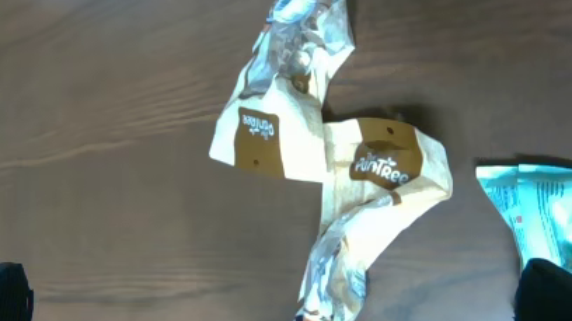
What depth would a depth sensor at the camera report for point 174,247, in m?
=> 0.523 meters.
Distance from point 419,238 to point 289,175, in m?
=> 0.131 meters.
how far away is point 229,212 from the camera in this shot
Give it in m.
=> 0.502 meters.
